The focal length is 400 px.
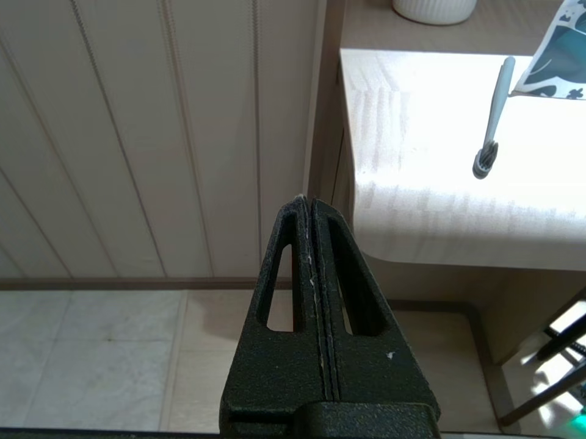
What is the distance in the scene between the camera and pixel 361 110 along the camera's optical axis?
323 millimetres

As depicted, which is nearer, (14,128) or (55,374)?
(14,128)

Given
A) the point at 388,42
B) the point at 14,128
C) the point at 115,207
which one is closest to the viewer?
the point at 388,42

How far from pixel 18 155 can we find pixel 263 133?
0.47m

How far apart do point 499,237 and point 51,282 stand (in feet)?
3.95

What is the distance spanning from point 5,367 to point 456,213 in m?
1.19

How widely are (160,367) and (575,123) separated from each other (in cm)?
99.1

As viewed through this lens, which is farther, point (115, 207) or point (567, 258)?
point (115, 207)

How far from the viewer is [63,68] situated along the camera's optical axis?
0.59 metres

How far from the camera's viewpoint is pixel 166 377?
97.8cm

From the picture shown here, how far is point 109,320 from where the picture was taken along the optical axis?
106.9cm

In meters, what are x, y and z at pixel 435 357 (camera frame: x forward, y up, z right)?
(1.020, -0.353, 0.361)

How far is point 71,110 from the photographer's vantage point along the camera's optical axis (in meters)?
0.65

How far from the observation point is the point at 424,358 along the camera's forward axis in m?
1.02

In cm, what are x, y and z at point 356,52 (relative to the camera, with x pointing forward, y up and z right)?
(38.6, 16.1, 6.0)

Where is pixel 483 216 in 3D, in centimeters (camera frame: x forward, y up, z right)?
(27.2, 0.2, 12.7)

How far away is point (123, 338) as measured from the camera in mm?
1039

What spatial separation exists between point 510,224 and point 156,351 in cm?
96.5

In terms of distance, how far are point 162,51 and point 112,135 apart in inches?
7.96

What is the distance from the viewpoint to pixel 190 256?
3.294ft

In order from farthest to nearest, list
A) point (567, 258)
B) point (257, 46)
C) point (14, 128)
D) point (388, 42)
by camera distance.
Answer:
point (14, 128)
point (257, 46)
point (388, 42)
point (567, 258)

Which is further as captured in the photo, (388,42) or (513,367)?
(513,367)

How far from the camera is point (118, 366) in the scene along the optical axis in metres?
0.99
